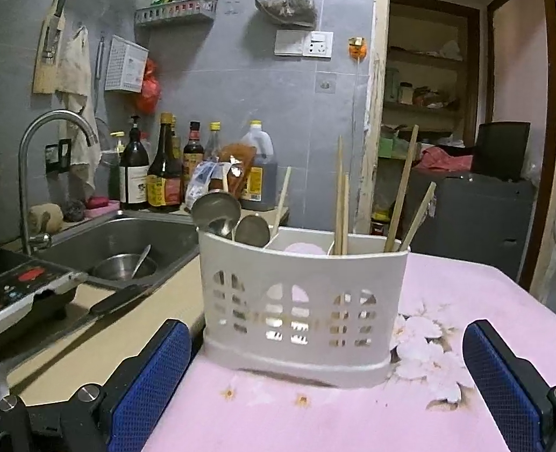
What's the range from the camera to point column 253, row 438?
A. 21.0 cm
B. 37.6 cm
A.
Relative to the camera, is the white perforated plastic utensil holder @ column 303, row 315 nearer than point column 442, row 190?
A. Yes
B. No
A.
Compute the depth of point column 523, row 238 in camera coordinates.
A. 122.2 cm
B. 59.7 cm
A.
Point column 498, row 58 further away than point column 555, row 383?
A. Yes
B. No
A.
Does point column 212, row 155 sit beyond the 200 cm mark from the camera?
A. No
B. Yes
A.
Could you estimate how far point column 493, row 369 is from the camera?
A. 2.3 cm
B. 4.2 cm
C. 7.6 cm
C.
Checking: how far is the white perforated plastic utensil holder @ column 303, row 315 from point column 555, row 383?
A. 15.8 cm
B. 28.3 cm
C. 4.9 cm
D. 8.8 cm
B.
